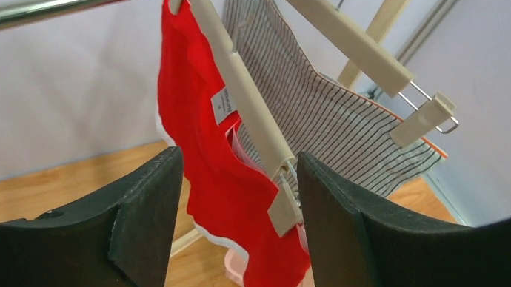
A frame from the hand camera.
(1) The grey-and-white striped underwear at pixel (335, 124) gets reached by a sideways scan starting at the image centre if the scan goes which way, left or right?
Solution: Right.
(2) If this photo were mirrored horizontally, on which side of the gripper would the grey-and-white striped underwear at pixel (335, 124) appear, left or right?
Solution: Left.
